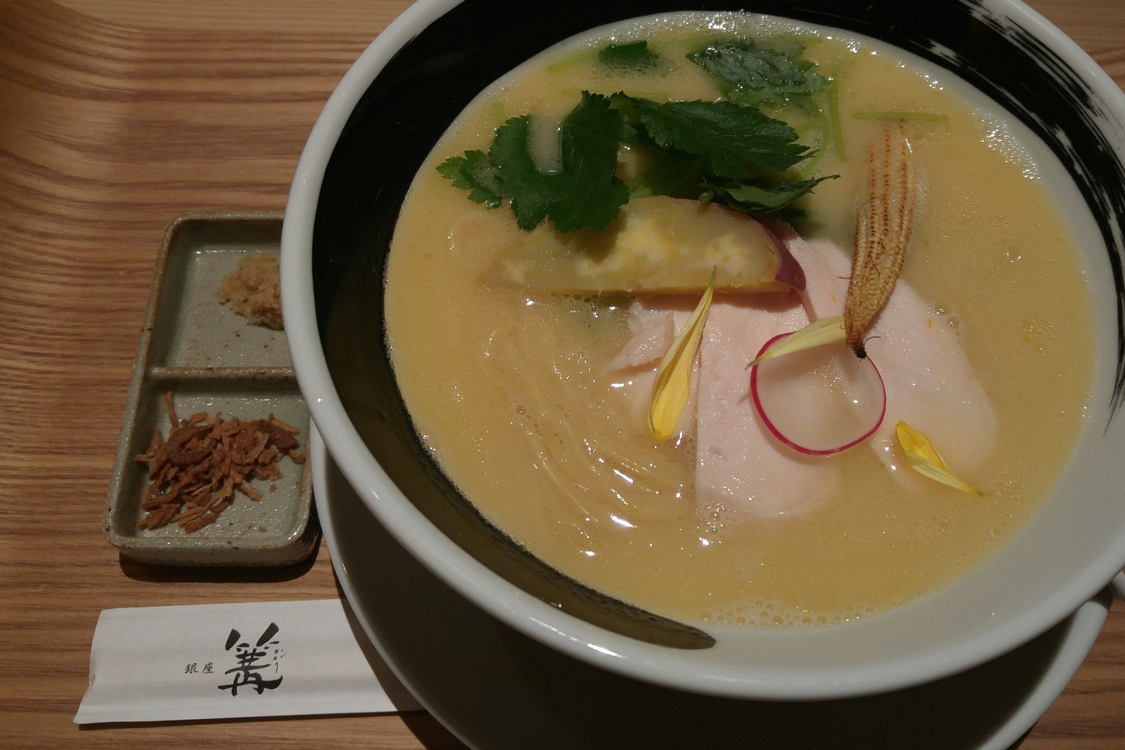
Tell me the distance from the viewpoint to the green herb garnish @ (677,170). Tell me briefly.
Answer:
Depth: 21.4 cm.
From where this photo was taken, how far away is the divided condiment tray @ (210,386)? Tell me briefly.
Answer:
Looks like 25.6 cm.
how far away is the divided condiment tray @ (210,386) from the pink chicken slice @ (908,363)
Tell me briefly.
Answer:
~17.8 cm
Is the pink chicken slice @ (908,363) less than 10 cm away from where the picture was taken? Reply YES or NO.
Answer:
NO
What depth would a depth sensor at the camera report for the red radish ring? Tell me briefly.
Answer:
About 20.2 cm.
Please tell me the depth of the spot at (972,296) as seen from the camera. Tell me briefly.
Answer:
About 21.2 cm from the camera.
Give an estimate of the distance between the green herb garnish @ (677,170) and the spot at (629,262). Tell me briefly.
Answer:
About 2.7 cm.
